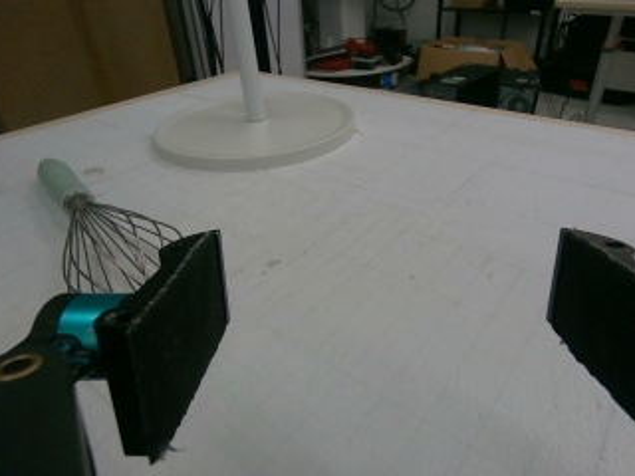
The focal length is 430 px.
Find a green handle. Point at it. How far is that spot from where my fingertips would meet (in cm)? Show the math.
Where the fingertips would meet: pixel (377, 262), depth ~ 11.2 cm
Green handle: pixel (60, 183), depth ~ 33.1 cm
Ahead = object depth - fingertip depth = 33.1 - 11.2 = 21.9 cm
Right of the fingertips ~ -22.7 cm
Down from the fingertips ~ -4.8 cm
Distance = sqrt(ahead**2 + right**2 + down**2) = sqrt(21.9**2 + (-22.7)**2 + (-4.8)**2) = 31.9 cm
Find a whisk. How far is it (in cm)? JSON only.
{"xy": [116, 238], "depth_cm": 29.4}
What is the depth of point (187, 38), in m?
2.039
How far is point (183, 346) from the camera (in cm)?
7.6
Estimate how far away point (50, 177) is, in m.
0.344
